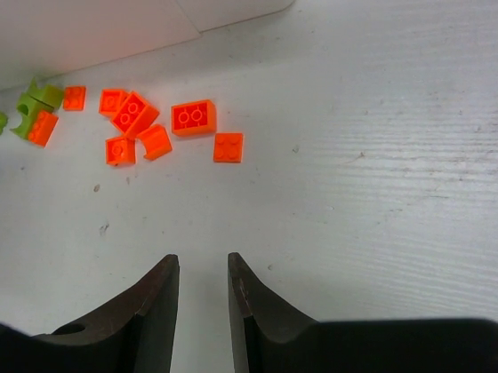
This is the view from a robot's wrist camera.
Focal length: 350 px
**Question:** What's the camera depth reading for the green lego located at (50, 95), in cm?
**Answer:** 23.6 centimeters

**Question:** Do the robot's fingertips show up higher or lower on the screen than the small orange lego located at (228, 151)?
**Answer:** lower

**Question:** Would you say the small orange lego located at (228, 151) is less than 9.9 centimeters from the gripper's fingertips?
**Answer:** yes

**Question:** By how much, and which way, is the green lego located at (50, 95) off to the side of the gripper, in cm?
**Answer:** 10.6 centimeters to the left

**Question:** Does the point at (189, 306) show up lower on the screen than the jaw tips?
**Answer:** yes

